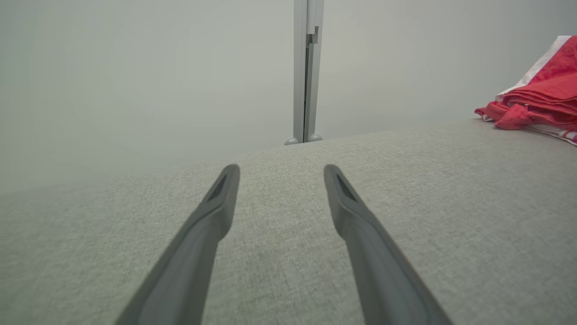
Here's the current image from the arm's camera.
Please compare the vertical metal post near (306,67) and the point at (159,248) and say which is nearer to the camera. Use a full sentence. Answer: Measured from the camera, the closer of the vertical metal post near (306,67) and the point at (159,248) is the point at (159,248).
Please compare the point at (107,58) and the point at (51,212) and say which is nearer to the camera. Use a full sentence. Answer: Measured from the camera, the closer of the point at (107,58) and the point at (51,212) is the point at (51,212).
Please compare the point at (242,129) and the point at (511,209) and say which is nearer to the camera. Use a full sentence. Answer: Measured from the camera, the closer of the point at (242,129) and the point at (511,209) is the point at (511,209).
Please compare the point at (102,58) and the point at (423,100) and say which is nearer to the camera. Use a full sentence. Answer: Measured from the camera, the closer of the point at (102,58) and the point at (423,100) is the point at (102,58).
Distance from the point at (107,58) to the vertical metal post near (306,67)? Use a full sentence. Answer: The vertical metal post near (306,67) and the point at (107,58) sit about 15.9 in from each other.
